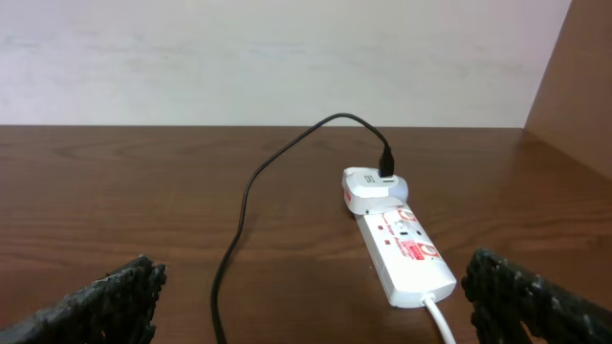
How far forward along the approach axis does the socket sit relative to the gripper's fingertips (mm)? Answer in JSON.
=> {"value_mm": 173}
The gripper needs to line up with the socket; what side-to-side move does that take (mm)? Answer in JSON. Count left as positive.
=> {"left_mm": -101}
